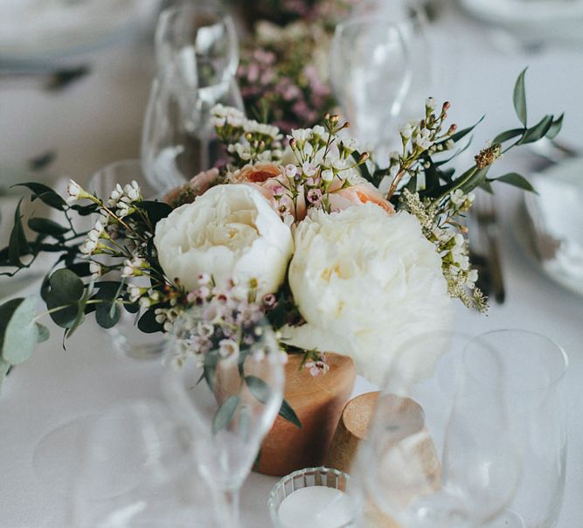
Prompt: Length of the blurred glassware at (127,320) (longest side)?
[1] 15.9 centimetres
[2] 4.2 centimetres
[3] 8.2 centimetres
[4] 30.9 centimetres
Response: [1]

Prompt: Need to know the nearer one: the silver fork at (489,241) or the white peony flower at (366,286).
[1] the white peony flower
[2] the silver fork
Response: [1]

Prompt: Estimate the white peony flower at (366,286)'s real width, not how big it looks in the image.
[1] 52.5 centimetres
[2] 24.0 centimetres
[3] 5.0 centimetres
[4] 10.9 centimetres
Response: [4]

